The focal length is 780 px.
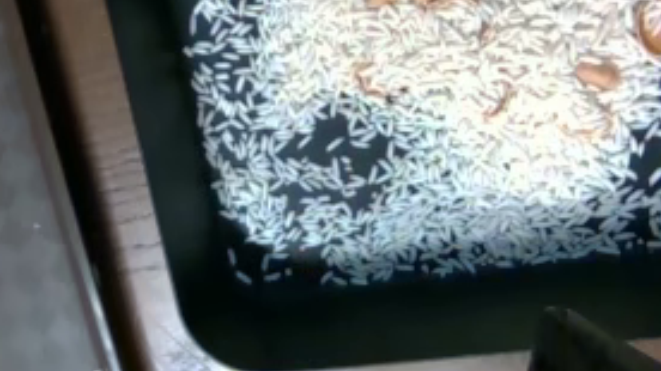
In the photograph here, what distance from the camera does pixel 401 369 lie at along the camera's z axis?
11.74 inches

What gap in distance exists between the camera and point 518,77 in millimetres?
263

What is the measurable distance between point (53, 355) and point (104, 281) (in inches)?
1.55

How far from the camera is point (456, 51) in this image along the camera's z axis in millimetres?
262

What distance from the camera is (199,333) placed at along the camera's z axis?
26.4 cm

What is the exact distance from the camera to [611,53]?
260 millimetres

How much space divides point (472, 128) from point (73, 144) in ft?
0.472

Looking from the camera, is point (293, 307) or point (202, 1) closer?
point (202, 1)

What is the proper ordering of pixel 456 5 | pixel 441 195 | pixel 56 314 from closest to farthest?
pixel 456 5, pixel 441 195, pixel 56 314

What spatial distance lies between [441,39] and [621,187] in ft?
0.244

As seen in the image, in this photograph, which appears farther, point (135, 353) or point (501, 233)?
point (135, 353)

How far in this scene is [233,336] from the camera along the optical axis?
0.901 ft

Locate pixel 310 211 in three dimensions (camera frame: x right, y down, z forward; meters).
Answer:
(-0.008, 0.009, 0.283)

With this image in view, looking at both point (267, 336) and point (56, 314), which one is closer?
point (267, 336)

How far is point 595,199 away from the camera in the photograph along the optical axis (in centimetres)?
27.4

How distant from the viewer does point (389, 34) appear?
0.857ft

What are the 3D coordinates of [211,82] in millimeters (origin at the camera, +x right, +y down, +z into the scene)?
(-42, -36, 271)

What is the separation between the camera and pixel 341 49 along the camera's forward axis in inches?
10.40

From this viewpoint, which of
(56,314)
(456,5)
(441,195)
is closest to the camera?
(456,5)

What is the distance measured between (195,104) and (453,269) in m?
0.106

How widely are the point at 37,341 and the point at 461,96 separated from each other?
189mm

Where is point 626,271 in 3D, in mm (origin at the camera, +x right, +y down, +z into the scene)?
(93, 26, 275)

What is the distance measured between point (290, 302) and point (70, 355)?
0.093 metres
